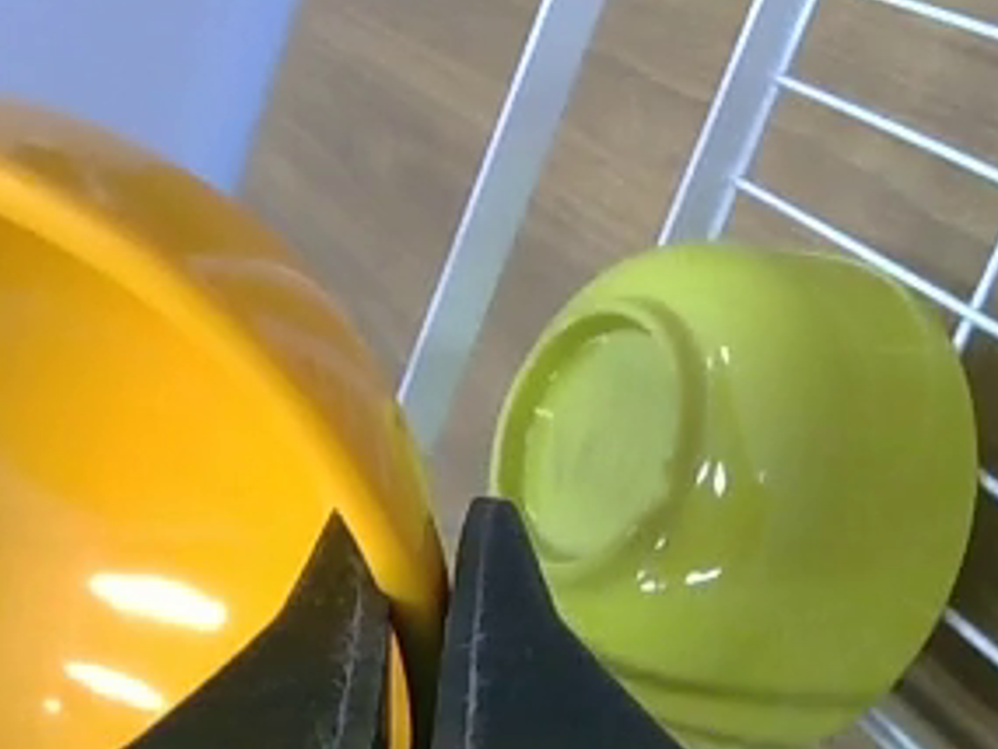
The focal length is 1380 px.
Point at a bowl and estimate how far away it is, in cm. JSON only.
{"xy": [737, 463], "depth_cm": 25.1}
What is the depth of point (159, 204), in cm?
11.9
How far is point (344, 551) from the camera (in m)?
0.121
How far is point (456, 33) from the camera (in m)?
0.571
